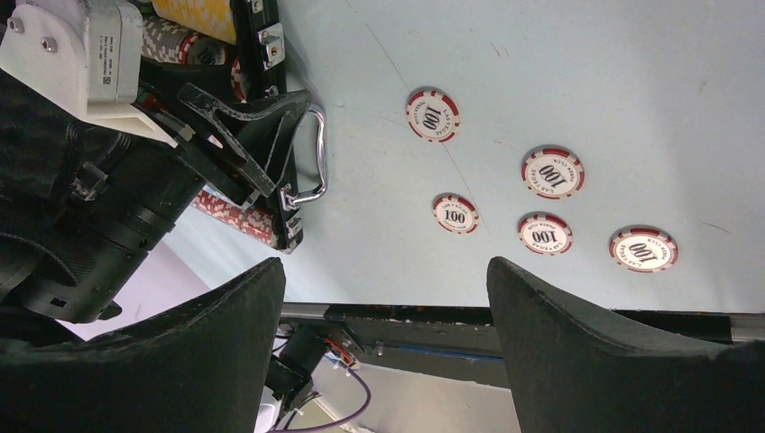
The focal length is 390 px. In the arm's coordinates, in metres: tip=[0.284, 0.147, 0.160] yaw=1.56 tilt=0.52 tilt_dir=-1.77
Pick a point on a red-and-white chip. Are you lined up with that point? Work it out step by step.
Red-and-white chip: pixel (644, 248)
Spot straight below the gripper: (505, 92)
Offset right in the image ≈ 0.115 m
Offset up in the image ≈ -0.087 m
Image right, in the arm's axes = (cos(yaw), sin(yaw)) = (cos(1.56), sin(1.56)) = (0.011, 1.000)
Image up, in the arm's axes = (-sin(yaw), cos(yaw)) = (-1.000, 0.011)
Move = offset right * image right + offset up * image up = 0.115 * (0.011, 1.000) + (-0.087) * (-1.000, 0.011) = (0.088, 0.114) m
Goal = tip + move = (0.284, 0.147) + (0.088, 0.114) = (0.372, 0.261) m
Distance to move = sqrt(0.088^2 + 0.114^2) = 0.144 m
Lined up (within 0.02 m)? 0.144 >= 0.02, so no
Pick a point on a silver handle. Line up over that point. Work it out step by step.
Silver handle: pixel (293, 198)
Spot straight below the gripper: (505, 92)
Offset right in the image ≈ -0.171 m
Offset up in the image ≈ -0.135 m
Image right, in the arm's axes = (cos(yaw), sin(yaw)) = (cos(1.56), sin(1.56)) = (0.011, 1.000)
Image up, in the arm's axes = (-sin(yaw), cos(yaw)) = (-1.000, 0.011)
Move = offset right * image right + offset up * image up = -0.171 * (0.011, 1.000) + (-0.135) * (-1.000, 0.011) = (0.133, -0.172) m
Goal = tip + move = (0.284, 0.147) + (0.133, -0.172) = (0.417, -0.025) m
Distance to move = sqrt(0.133^2 + (-0.172)^2) = 0.217 m
Already lined up (within 0.02 m)? 0.217 >= 0.02, so no
